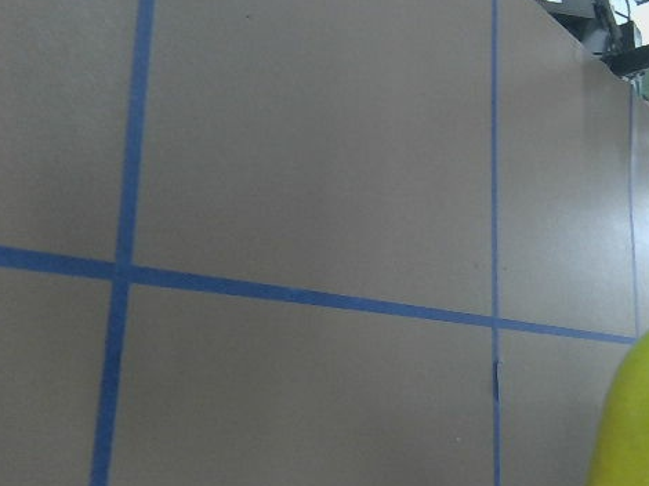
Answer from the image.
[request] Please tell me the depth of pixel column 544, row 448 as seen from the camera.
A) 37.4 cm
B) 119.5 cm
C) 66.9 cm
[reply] C)
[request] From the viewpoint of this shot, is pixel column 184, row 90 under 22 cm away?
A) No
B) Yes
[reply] A)
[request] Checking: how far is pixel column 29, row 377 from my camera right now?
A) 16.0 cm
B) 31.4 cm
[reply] B)
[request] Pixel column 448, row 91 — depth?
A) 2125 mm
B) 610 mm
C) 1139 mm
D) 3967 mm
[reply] B)
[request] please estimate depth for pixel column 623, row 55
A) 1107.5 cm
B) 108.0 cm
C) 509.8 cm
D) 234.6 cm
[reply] B)
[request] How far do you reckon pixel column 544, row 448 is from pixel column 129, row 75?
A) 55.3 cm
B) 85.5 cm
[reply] A)
